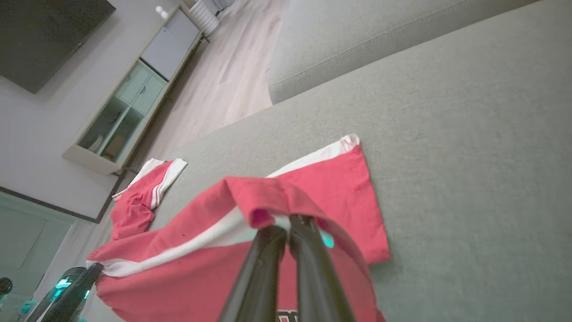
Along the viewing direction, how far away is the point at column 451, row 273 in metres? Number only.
0.17
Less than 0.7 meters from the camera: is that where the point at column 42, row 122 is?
no
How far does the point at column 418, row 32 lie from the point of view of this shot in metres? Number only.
0.39
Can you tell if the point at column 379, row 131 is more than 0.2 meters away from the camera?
yes
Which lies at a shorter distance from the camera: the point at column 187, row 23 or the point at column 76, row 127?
point at column 76, row 127
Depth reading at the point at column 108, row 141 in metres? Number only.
1.88
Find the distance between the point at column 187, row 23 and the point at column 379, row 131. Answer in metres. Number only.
3.15
